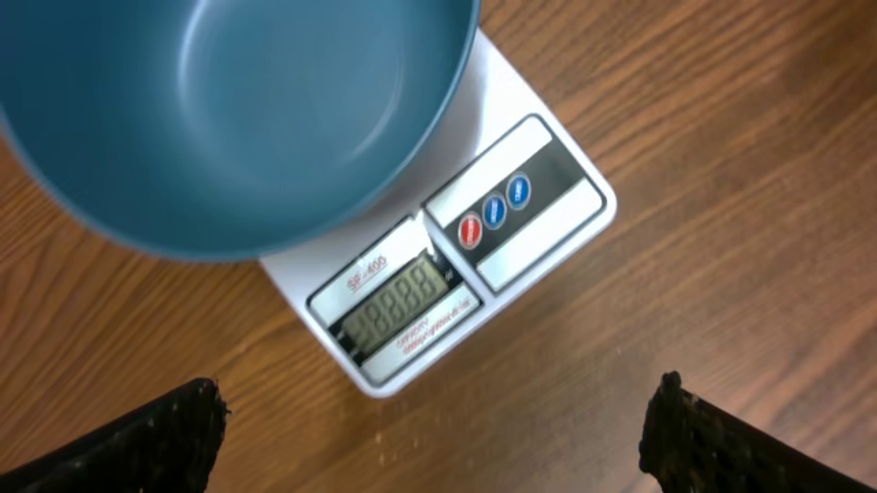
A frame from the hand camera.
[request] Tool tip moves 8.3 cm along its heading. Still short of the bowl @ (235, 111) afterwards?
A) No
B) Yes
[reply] B
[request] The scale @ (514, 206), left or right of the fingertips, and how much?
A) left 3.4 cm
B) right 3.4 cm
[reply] B
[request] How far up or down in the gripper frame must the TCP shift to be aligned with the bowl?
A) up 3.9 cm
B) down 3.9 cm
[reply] A
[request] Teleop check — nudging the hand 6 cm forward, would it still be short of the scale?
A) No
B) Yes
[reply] B
